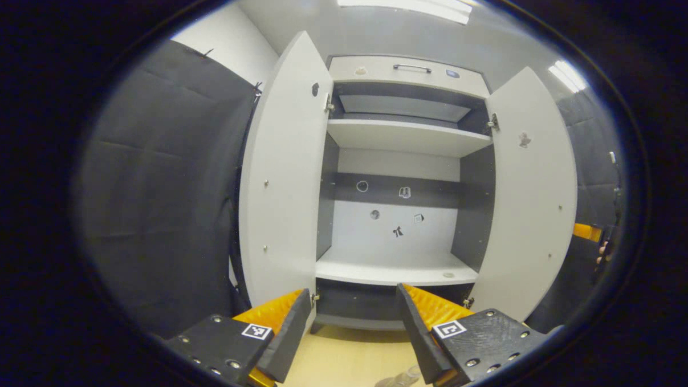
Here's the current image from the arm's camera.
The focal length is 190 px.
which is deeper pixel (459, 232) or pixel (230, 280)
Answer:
Pixel (230, 280).
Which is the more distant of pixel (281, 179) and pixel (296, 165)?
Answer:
Pixel (296, 165).
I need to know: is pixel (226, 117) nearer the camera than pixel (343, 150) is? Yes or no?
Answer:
No.
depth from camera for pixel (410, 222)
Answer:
66.5 centimetres.
